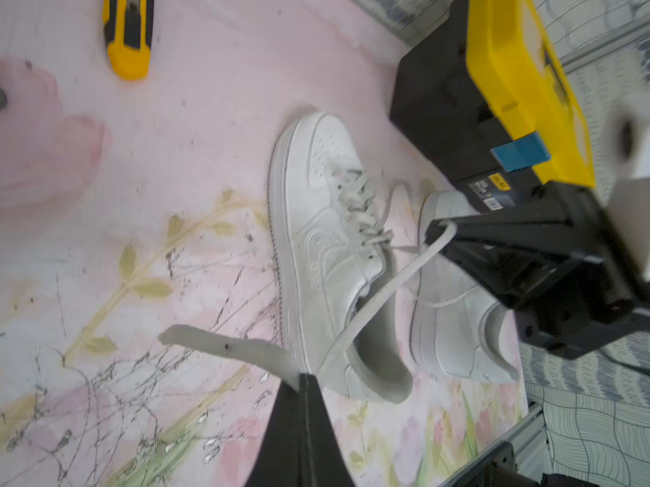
How far is the spot at (154, 267) to the spot at (225, 35)? Use centimeters. Tell me briefly.
=> ~24.4 cm
Of the spot at (233, 130) and the spot at (533, 313), which is a longer way from the camera? Answer in a sentence.
=> That would be the spot at (233, 130).
Looking at this photo, what's the depth of the spot at (225, 35)? Use centimeters. Answer in a sentence.
=> That's 28.5 cm.
